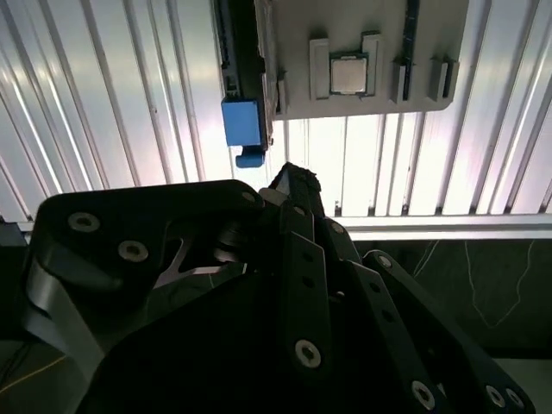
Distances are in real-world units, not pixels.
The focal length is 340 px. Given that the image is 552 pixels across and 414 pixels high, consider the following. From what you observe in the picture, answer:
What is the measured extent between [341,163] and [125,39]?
0.253 metres

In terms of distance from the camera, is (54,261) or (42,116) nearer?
(54,261)

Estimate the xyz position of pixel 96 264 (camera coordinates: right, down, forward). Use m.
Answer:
(-0.036, 0.012, 0.069)

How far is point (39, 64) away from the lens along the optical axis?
0.341 meters

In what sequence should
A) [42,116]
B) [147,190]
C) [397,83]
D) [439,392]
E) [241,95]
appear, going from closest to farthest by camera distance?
[439,392], [147,190], [241,95], [397,83], [42,116]

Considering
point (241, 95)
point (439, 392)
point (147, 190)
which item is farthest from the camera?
point (241, 95)

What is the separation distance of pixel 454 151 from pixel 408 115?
0.070m

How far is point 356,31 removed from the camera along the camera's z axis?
30.4 centimetres

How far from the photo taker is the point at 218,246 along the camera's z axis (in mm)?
111

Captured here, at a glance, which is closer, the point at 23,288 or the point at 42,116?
the point at 23,288

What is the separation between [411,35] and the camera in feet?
0.944

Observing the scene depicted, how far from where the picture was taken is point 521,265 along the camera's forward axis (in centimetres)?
145.4

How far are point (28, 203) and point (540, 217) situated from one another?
0.633 metres

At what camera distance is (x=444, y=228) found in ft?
1.381

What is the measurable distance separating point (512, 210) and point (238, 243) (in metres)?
0.412

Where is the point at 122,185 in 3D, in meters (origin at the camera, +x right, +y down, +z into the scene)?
(-0.185, -0.023, 0.412)

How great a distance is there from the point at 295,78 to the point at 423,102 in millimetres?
128

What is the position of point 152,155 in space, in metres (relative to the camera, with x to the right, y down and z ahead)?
(-0.140, -0.056, 0.389)

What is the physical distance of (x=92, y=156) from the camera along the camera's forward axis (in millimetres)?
392

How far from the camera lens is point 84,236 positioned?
0.238ft

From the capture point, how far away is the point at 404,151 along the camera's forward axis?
14.59 inches

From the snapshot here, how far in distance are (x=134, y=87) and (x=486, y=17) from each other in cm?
33.9

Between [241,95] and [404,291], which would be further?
[241,95]
